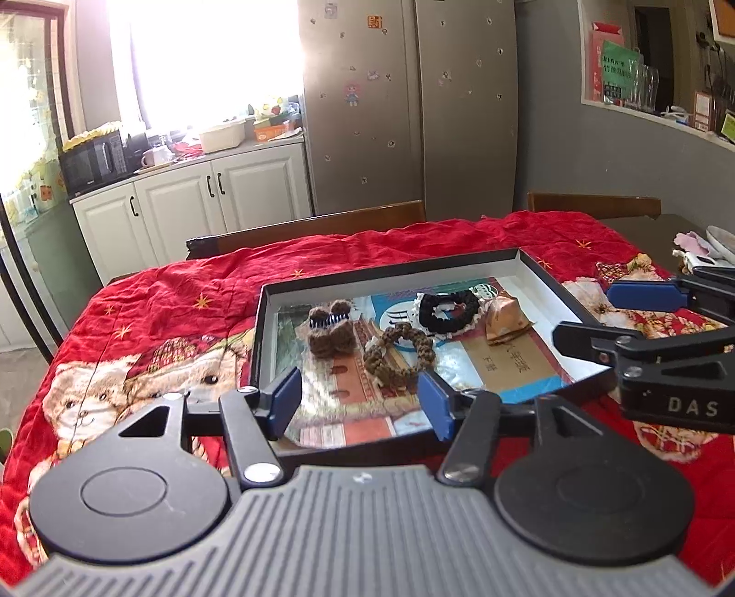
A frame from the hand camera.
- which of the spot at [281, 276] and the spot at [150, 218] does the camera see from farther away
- the spot at [150, 218]
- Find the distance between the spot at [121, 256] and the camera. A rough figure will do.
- 1.6 m
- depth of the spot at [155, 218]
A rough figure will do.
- 1.5 m
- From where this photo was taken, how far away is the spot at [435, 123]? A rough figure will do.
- 1.2 m
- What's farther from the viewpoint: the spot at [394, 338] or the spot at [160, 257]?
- the spot at [160, 257]
